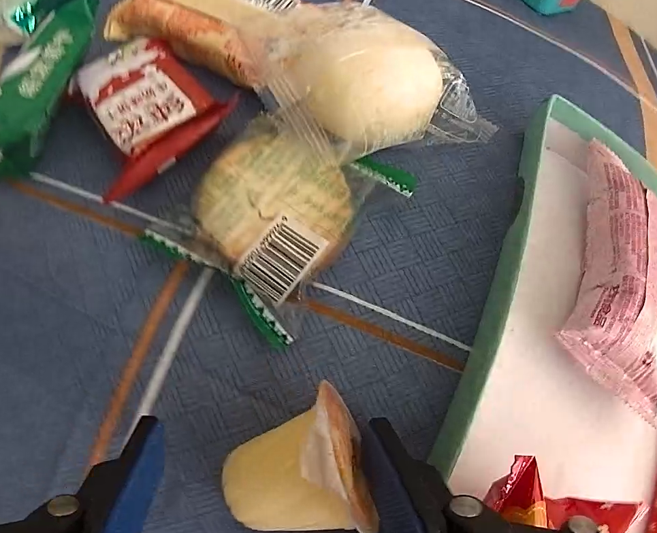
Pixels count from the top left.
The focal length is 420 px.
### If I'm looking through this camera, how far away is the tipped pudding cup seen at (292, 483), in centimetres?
Looks like 9 centimetres.

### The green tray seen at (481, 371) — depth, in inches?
About 5 inches from the camera.

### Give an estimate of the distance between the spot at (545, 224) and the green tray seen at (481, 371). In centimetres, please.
They're about 8 centimetres apart.

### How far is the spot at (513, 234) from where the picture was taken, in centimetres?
Depth: 14 centimetres.

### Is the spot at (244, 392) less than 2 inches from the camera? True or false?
false

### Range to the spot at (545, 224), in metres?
About 0.16 metres.

